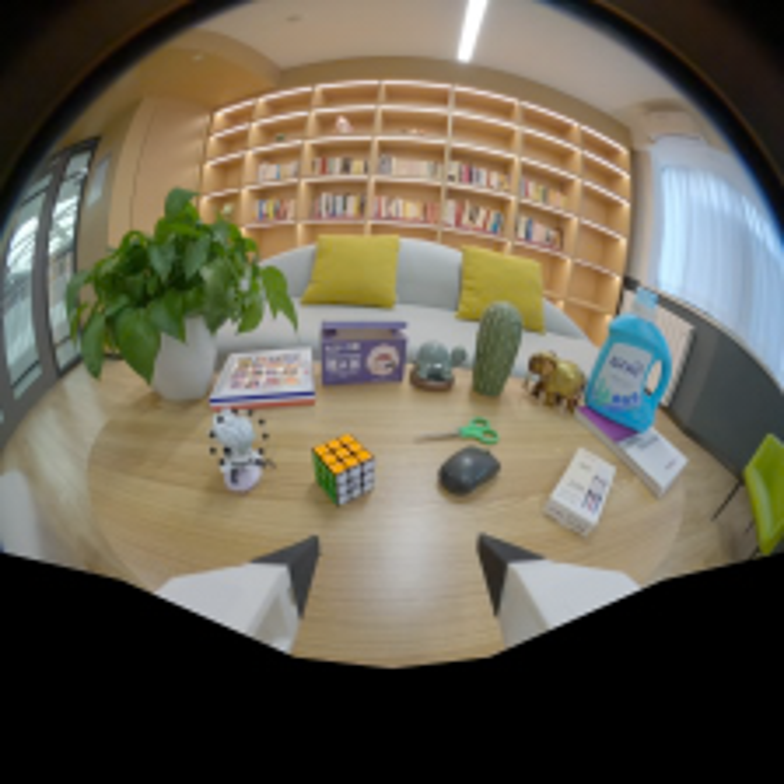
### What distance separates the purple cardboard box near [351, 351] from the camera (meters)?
Looks like 0.554 meters.

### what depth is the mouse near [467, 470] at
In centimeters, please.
The mouse near [467, 470] sits about 36.2 centimeters away.

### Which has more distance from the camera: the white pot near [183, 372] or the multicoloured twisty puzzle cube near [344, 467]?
Looks like the white pot.

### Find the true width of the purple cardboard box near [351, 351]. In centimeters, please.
I'd put it at 10.7 centimeters.

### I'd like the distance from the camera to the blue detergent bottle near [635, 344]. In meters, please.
I'd say 0.424 meters.

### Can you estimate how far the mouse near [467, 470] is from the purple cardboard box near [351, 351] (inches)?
Around 12.1 inches.

